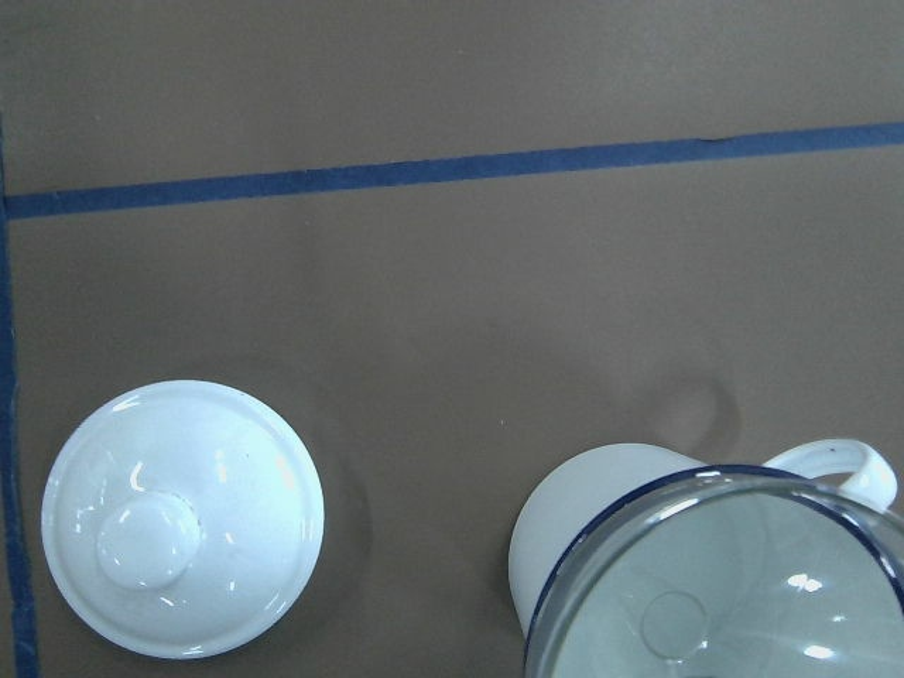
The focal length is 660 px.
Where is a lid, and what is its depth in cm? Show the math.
Location: (184, 509)
Endpoints: (43, 519), (322, 519)
Size in pixels = 322 - 43 = 279 px
Real size ≈ 10.2 cm
Depth = focal length · real size / size in pixels = 660 · 10.2 / 279 = 24.1 cm
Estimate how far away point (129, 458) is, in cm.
23.9
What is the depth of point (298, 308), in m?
0.27
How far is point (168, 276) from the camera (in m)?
0.27
